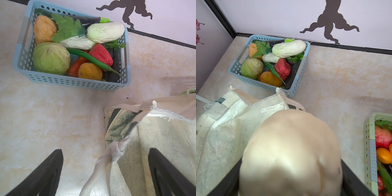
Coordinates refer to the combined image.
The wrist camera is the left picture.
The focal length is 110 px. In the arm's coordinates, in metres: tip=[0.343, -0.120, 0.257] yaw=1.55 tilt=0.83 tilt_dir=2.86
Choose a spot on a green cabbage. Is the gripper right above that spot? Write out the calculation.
Green cabbage: at (51, 58)
Where the gripper would land: (80, 140)
Error right in the picture ≈ -0.089 m
Error up in the picture ≈ 0.182 m
Picture right, in the arm's axes = (cos(yaw), sin(yaw)) = (cos(1.55), sin(1.55)) = (0.021, 1.000)
Picture up, in the arm's axes = (-sin(yaw), cos(yaw)) = (-1.000, 0.021)
Move = error right × picture right + error up × picture up = -0.089 × (0.021, 1.000) + 0.182 × (-1.000, 0.021) = (-0.184, -0.085) m
Target = tip + move = (0.343, -0.120) + (-0.184, -0.085) = (0.159, -0.205) m
Length of the move = √((-0.184)² + (-0.085)²) = 0.203 m
Lined up (within 0.02 m)? 0.203 ≥ 0.02, so no
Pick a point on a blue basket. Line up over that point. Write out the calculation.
Blue basket: at (65, 81)
Where the gripper would land: (80, 140)
Error right in the picture ≈ -0.055 m
Error up in the picture ≈ 0.147 m
Picture right, in the arm's axes = (cos(yaw), sin(yaw)) = (cos(1.55), sin(1.55)) = (0.021, 1.000)
Picture up, in the arm's axes = (-sin(yaw), cos(yaw)) = (-1.000, 0.021)
Move = error right × picture right + error up × picture up = -0.055 × (0.021, 1.000) + 0.147 × (-1.000, 0.021) = (-0.148, -0.052) m
Target = tip + move = (0.343, -0.120) + (-0.148, -0.052) = (0.195, -0.172) m
Length of the move = √((-0.148)² + (-0.052)²) = 0.157 m
Lined up already (within 0.02 m)? 0.157 ≥ 0.02, so no
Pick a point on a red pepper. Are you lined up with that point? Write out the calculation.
Red pepper: at (100, 54)
Where the gripper would land: (80, 140)
Error right in the picture ≈ 0.039 m
Error up in the picture ≈ 0.226 m
Picture right, in the arm's axes = (cos(yaw), sin(yaw)) = (cos(1.55), sin(1.55)) = (0.021, 1.000)
Picture up, in the arm's axes = (-sin(yaw), cos(yaw)) = (-1.000, 0.021)
Move = error right × picture right + error up × picture up = 0.039 × (0.021, 1.000) + 0.226 × (-1.000, 0.021) = (-0.225, 0.044) m
Target = tip + move = (0.343, -0.120) + (-0.225, 0.044) = (0.118, -0.076) m
Length of the move = √((-0.225)² + 0.044²) = 0.229 m
Lined up (within 0.02 m)? 0.229 ≥ 0.02, so no
